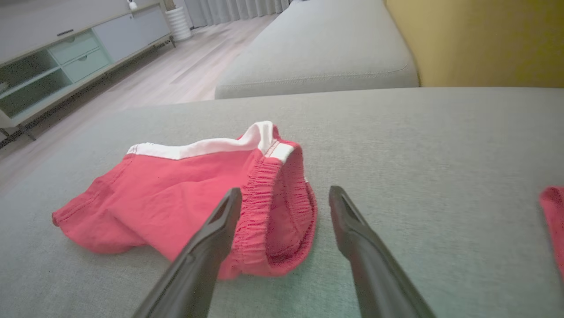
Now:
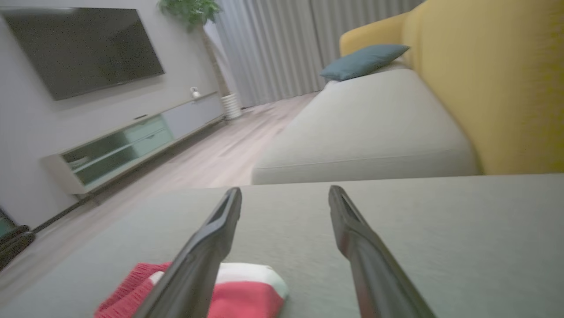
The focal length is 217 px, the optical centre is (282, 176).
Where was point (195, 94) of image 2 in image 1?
[132, 5]
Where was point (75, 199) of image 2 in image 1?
[3, 135]
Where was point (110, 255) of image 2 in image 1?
[81, 161]
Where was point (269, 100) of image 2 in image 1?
[223, 20]
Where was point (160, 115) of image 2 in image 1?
[91, 31]
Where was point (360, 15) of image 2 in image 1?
out of view
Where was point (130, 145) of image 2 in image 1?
[59, 69]
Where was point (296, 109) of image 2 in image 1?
[256, 33]
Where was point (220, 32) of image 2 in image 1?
out of view
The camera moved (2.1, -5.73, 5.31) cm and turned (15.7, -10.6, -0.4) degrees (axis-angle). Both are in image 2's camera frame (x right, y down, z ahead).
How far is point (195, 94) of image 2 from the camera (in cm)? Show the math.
In image 1: (132, 5)
Lens distortion: too large to triangulate
Depth ≈ 307.4 cm
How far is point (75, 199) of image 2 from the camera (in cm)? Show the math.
In image 1: (3, 135)
Lens distortion: too large to triangulate
Depth ≈ 187.4 cm
